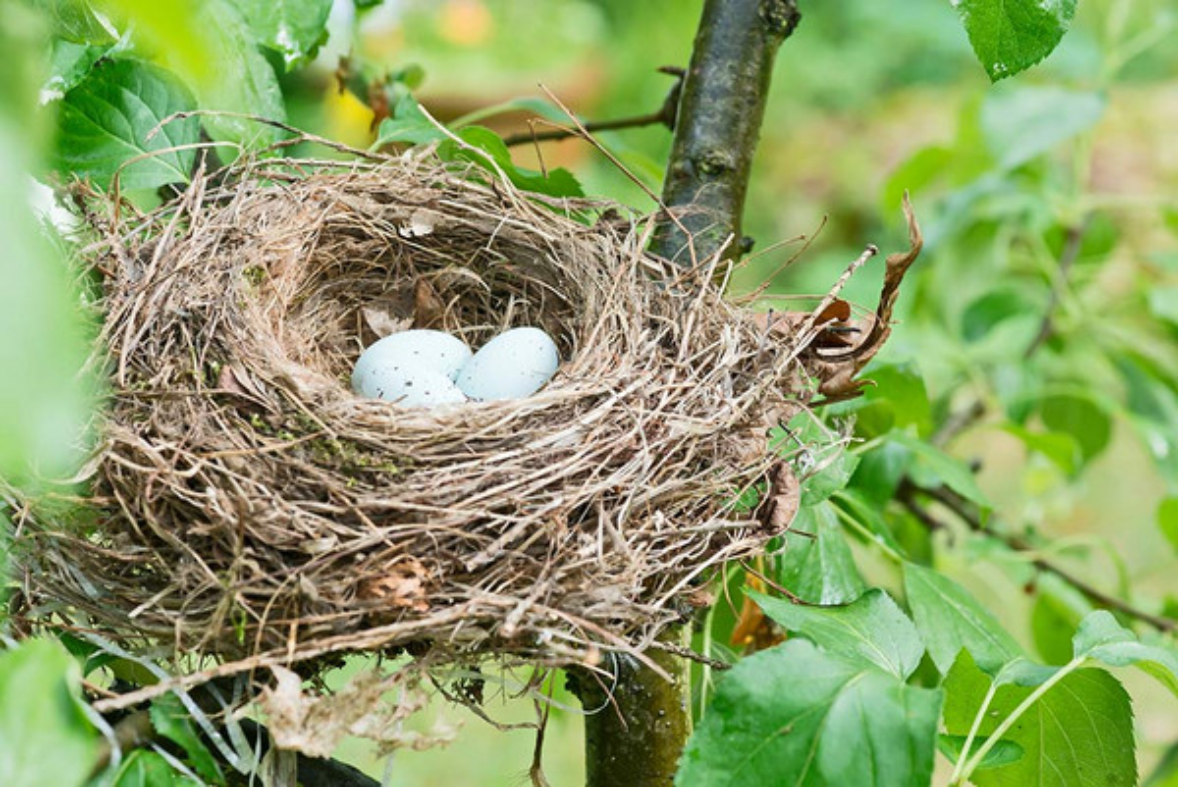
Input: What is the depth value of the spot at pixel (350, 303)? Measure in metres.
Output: 0.502
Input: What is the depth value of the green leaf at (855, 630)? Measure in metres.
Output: 0.355
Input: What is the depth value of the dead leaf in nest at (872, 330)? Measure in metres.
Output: 0.388
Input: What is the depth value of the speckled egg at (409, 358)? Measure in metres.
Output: 0.461
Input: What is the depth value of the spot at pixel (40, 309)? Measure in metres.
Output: 0.217
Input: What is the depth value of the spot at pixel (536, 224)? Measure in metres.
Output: 0.465
